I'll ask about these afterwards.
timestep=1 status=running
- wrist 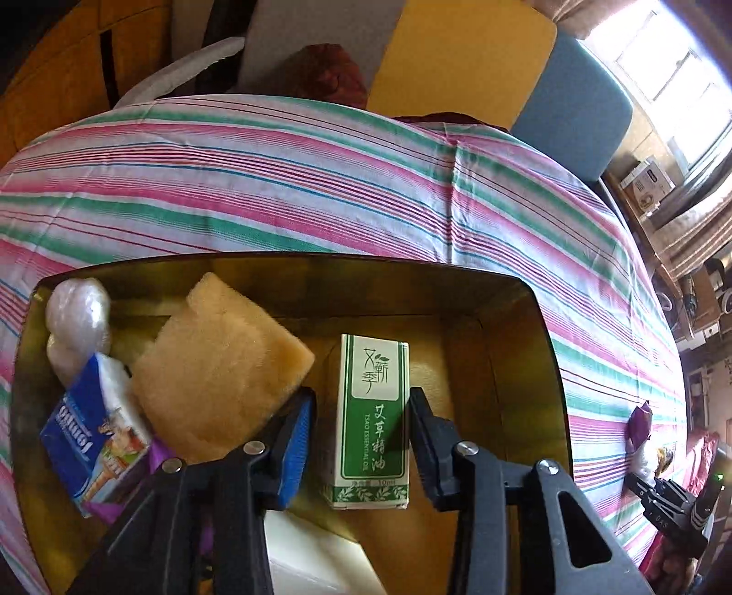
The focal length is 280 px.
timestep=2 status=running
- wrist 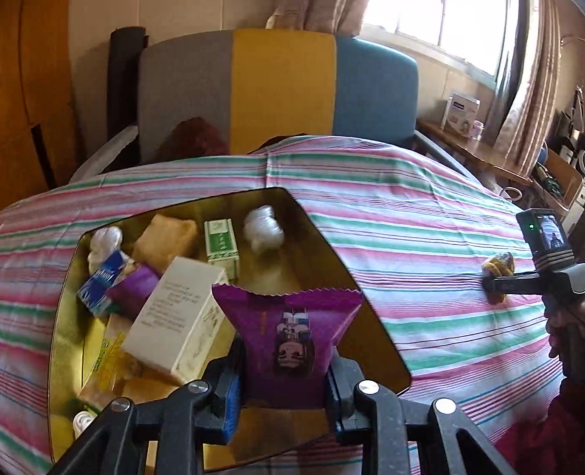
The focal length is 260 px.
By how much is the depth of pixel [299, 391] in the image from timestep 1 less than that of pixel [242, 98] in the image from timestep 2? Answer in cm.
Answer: 74.2 centimeters.
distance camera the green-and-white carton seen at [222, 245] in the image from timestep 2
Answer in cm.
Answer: 26.8 centimeters.
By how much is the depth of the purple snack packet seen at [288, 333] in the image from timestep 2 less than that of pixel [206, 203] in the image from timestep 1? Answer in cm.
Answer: 7.7 centimeters.
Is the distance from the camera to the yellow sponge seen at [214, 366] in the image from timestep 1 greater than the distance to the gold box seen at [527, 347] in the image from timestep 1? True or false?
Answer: False.
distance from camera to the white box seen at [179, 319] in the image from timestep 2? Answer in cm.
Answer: 17.4 centimeters.
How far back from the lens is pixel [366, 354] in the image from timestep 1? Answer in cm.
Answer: 11.1 centimeters.
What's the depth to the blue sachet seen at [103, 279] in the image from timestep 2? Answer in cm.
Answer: 22.4 centimeters.
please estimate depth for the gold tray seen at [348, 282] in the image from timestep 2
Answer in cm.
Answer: 22.5 centimeters.
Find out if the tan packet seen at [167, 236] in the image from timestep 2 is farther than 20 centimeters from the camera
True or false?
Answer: True.
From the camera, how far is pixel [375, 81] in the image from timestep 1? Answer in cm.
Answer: 52.1 centimeters.
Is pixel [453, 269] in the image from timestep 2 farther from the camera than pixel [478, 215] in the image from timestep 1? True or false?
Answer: True.
